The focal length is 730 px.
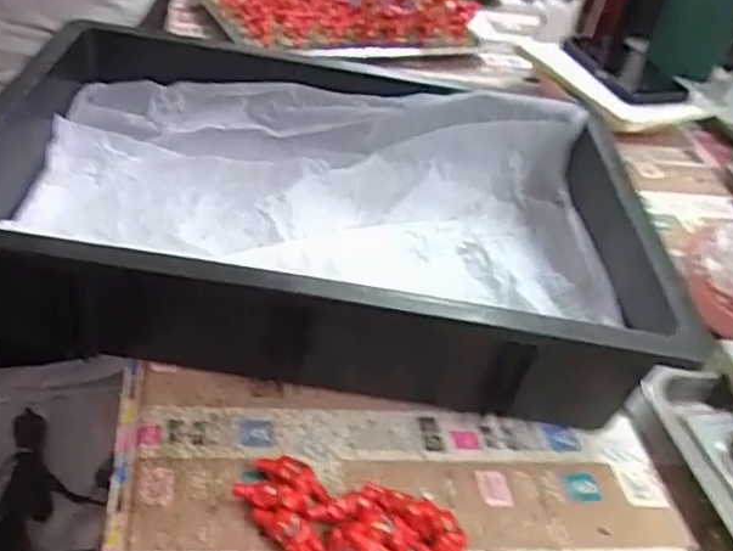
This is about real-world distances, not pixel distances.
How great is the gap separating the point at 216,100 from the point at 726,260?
407mm

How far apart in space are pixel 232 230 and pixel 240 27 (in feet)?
1.476

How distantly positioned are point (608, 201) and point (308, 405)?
0.269 meters

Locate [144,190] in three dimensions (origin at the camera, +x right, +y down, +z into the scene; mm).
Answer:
(-179, -68, 579)

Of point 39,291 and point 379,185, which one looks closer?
point 39,291

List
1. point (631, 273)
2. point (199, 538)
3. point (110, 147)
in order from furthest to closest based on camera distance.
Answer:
point (110, 147) → point (631, 273) → point (199, 538)

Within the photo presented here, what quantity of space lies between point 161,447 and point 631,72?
800 millimetres

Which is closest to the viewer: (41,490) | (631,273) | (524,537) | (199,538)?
(199,538)

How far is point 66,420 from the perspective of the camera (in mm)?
725

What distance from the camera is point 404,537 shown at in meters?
0.374

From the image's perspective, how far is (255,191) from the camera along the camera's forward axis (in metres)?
0.604

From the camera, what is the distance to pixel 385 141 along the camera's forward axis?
636mm

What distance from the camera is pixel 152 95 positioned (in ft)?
2.024

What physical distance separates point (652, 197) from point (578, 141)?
0.483 ft

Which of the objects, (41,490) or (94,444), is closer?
(41,490)

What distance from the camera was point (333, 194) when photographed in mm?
609

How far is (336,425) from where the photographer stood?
43.8 cm

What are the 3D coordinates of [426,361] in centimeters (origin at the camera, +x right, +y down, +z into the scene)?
(3.4, 5.2, 43.7)

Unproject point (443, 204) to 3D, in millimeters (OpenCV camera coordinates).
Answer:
(62, -58, 629)

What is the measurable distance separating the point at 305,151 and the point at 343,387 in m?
0.255

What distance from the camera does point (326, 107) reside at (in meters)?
0.621

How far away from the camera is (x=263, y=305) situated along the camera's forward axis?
39.5cm
